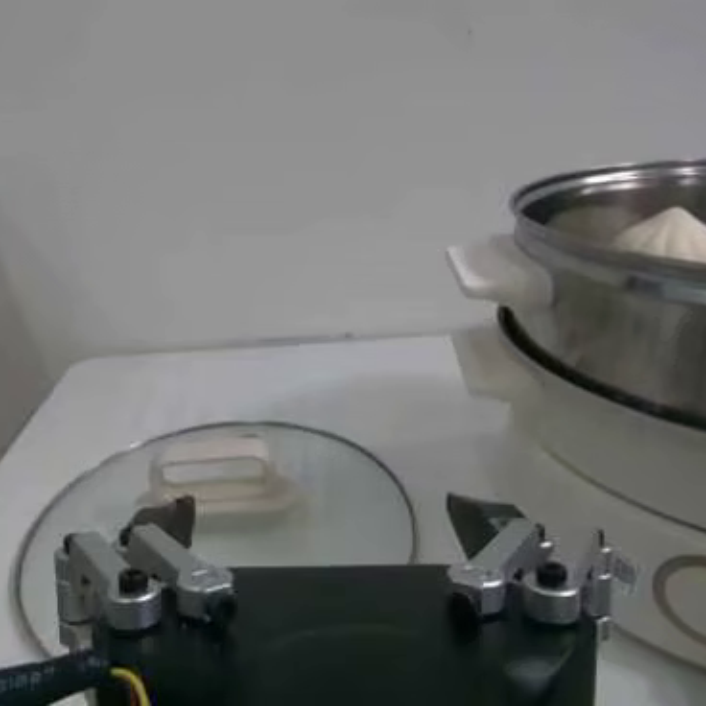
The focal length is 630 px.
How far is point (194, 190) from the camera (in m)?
0.701
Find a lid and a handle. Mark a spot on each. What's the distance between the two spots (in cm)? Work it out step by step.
Lid: at (304, 503), depth ≈ 48.3 cm
Handle: at (499, 275), depth ≈ 33.6 cm
Gap in the image plane ≈ 18.5 cm
Depth gap = 48.3 - 33.6 = 14.7 cm
Total distance = sqrt(gap in the image plane^2 + depth gap^2) = sqrt(18.5^2 + 14.7^2) = 23.6 cm
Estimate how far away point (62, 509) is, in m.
0.494
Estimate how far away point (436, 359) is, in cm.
69.2
